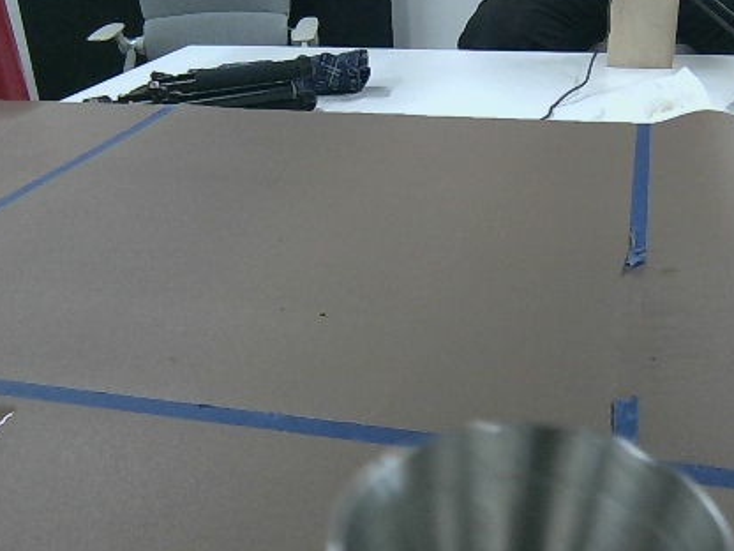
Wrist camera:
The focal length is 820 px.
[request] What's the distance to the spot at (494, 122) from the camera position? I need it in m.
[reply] about 0.65 metres
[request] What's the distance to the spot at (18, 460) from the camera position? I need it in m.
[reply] about 0.32 metres
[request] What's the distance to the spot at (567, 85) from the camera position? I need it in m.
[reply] about 1.10 metres
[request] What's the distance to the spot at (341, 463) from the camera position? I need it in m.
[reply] about 0.30 metres
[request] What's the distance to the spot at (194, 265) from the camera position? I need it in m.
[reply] about 0.46 metres
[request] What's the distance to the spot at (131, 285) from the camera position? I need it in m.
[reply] about 0.44 metres
